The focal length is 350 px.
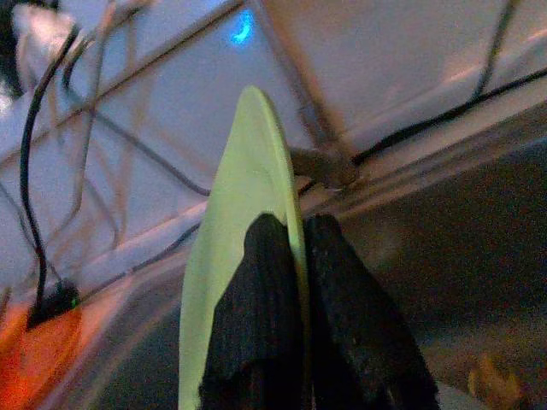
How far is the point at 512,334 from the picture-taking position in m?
0.303

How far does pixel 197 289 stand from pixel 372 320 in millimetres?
185

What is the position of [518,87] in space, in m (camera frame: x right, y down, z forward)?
(0.225, -0.103, 0.308)

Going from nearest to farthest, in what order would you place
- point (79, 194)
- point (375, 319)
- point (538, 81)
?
point (375, 319) → point (538, 81) → point (79, 194)

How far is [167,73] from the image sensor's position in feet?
1.105

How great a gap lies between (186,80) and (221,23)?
64mm

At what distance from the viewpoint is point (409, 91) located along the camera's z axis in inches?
13.41

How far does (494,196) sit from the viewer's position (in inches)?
10.47

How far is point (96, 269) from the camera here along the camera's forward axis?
1.482 ft

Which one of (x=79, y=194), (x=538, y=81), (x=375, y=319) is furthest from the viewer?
(x=79, y=194)

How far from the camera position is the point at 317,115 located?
302 millimetres

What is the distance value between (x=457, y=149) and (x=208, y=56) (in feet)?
0.785

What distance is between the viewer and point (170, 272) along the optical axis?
14.36 inches

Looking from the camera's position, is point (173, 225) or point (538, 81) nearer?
point (538, 81)

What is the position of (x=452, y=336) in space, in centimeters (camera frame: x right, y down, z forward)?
(17.5, 13.1, 32.7)

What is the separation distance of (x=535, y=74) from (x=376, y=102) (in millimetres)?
140

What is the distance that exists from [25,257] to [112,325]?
0.684ft

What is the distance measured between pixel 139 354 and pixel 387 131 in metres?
0.319

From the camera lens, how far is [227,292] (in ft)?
0.235

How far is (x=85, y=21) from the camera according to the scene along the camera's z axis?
0.305 metres

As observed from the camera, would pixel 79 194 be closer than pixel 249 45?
No

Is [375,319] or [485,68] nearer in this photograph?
[375,319]

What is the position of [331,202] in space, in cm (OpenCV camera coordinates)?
(5.6, 0.2, 31.8)
